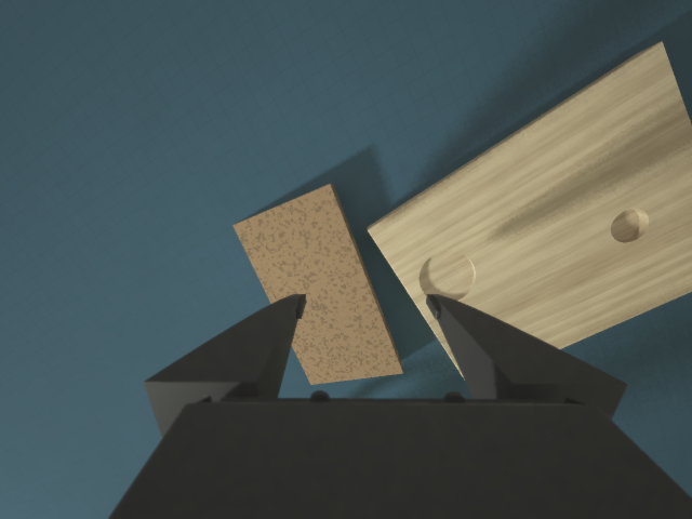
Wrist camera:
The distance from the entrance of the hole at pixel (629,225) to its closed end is 0.2 in.
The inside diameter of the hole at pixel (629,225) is 0.7 in.
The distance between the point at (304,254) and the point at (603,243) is 6.8 in.
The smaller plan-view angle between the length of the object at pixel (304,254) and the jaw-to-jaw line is 69 deg.
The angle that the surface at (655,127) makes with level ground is 0 deg.
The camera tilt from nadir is 17 deg.
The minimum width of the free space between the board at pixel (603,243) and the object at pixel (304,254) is 0.4 in.
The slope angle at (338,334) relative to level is 11 deg.
